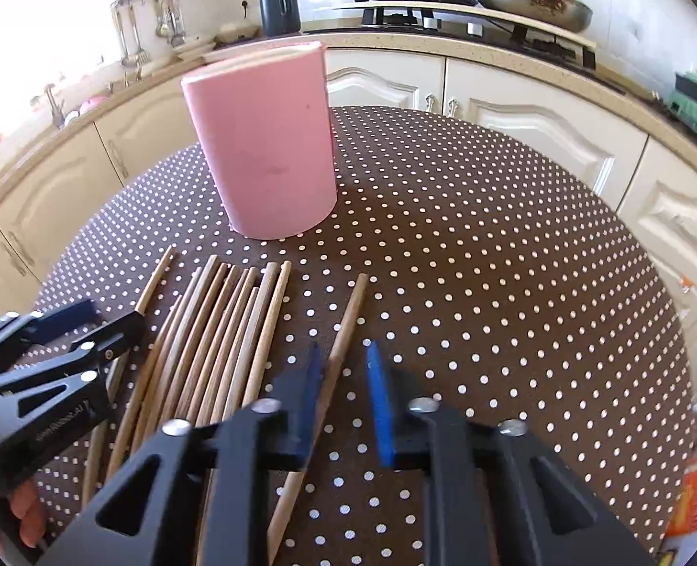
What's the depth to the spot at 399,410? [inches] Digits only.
3.1
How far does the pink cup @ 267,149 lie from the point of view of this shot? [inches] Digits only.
5.3
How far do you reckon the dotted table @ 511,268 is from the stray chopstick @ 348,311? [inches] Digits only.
4.0
